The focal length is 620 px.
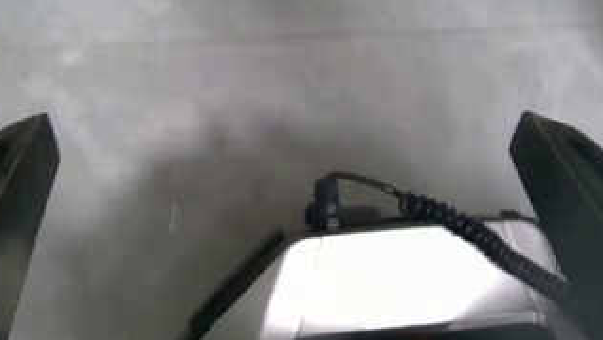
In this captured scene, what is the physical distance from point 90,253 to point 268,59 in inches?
13.09

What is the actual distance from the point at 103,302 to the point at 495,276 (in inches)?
18.30

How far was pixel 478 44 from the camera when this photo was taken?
866mm

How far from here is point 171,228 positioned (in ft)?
2.53

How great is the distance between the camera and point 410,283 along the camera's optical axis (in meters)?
0.57

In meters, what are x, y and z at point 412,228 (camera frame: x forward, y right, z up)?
(0.570, 0.098, -0.053)

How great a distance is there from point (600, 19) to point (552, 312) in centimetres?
50.1

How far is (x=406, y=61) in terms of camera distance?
840 mm

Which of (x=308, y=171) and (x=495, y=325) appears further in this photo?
(x=308, y=171)

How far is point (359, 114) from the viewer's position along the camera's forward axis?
2.706ft

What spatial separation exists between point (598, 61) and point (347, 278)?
57.6 centimetres

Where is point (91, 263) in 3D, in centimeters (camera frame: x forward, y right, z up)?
(75.2, -26.2, -11.6)

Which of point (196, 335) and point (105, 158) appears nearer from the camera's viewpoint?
point (196, 335)

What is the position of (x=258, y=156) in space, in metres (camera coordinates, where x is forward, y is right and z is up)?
(0.794, -0.056, 0.017)

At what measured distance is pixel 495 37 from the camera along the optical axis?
2.863 feet

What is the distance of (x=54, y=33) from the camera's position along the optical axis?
0.73 meters

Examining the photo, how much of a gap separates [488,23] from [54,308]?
2.246 feet

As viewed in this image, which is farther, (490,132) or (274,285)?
(490,132)

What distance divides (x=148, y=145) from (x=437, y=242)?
1.231 ft

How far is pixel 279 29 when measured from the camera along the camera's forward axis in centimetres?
79.5

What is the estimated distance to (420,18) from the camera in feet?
2.77
